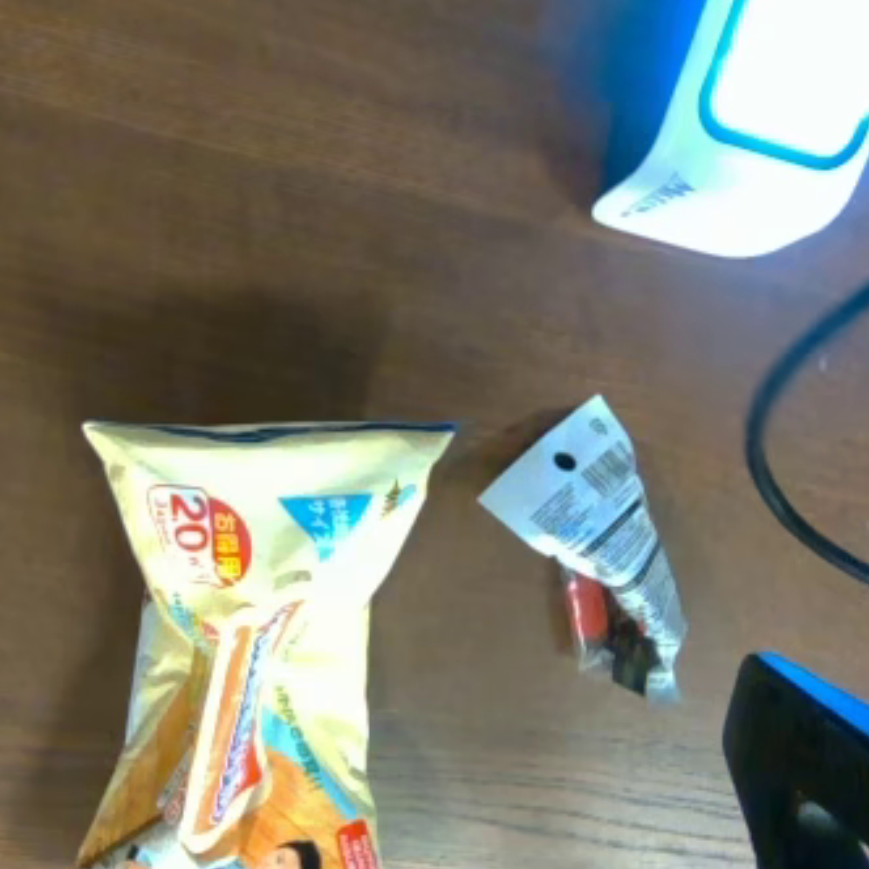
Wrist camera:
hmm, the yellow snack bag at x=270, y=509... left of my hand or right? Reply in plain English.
Left for the yellow snack bag.
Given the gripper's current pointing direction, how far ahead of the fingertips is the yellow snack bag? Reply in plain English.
7 in ahead.
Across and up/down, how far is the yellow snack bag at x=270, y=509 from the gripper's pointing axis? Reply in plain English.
The gripper should go 1 in left and 3 in down.
